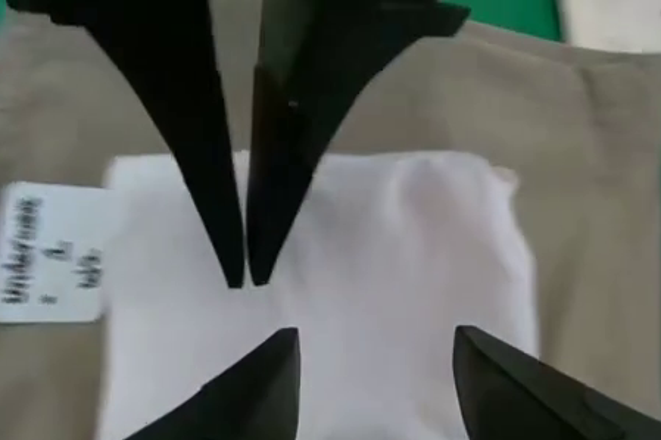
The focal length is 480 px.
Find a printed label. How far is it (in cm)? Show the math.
Pixel: (49, 252)
Edges: (42, 323), (57, 184)
Size in the image = √((57 − 42)² + (323 − 184)²) = 140 px
Actual size ≈ 5.0 cm
Depth = focal length × actual size / size in the image = 480 × 5.0 / 140 = 17.1 cm
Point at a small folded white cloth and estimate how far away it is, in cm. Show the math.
Pixel: (365, 252)
Edges: (106, 306), (535, 309)
Size in the image = √((535 − 106)² + (309 − 306)²) = 429 px
Actual size ≈ 14.1 cm
Depth = focal length × actual size / size in the image = 480 × 14.1 / 429 = 15.8 cm
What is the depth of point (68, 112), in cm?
17.8
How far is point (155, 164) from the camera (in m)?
0.168
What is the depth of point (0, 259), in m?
0.157
